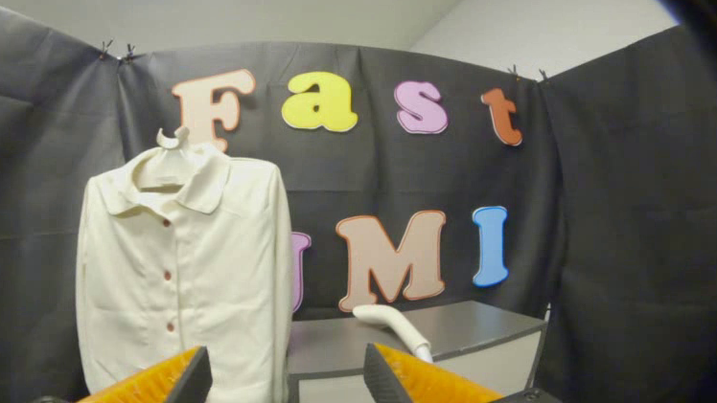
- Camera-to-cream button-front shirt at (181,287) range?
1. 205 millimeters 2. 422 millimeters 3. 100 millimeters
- 2. 422 millimeters
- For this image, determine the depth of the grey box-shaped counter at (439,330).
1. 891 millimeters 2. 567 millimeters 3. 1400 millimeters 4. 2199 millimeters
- 2. 567 millimeters
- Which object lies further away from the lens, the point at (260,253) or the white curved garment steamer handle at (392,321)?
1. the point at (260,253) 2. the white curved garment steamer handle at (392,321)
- 2. the white curved garment steamer handle at (392,321)
